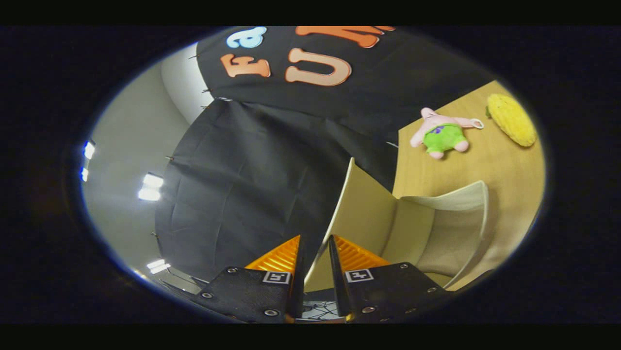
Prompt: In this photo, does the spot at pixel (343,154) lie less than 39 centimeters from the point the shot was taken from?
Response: No

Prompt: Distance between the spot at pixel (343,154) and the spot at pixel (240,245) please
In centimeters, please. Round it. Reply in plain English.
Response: The actual distance between the spot at pixel (343,154) and the spot at pixel (240,245) is close to 82 centimeters.

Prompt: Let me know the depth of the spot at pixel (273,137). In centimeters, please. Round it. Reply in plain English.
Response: The distance from the camera to the spot at pixel (273,137) is 81 centimeters.

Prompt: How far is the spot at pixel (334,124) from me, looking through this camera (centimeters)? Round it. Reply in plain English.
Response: The range from the camera to the spot at pixel (334,124) is 90 centimeters.

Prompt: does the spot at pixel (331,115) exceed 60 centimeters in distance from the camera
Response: Yes

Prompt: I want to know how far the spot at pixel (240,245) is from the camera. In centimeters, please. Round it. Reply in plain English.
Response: The spot at pixel (240,245) is at a depth of 68 centimeters.

